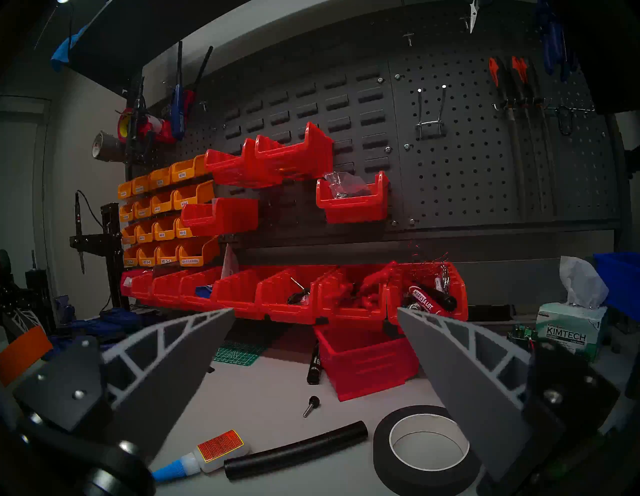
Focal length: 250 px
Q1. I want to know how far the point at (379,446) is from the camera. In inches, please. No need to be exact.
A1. 8 inches or so.

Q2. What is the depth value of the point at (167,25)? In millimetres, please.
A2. It's about 580 millimetres away.

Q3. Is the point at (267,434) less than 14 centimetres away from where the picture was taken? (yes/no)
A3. No.

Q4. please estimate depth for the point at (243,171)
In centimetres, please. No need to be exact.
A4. Looks like 45 centimetres.

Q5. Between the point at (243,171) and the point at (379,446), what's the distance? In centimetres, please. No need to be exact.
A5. approx 46 centimetres

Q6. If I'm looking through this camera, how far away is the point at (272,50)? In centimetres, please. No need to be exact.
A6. 56 centimetres or so.

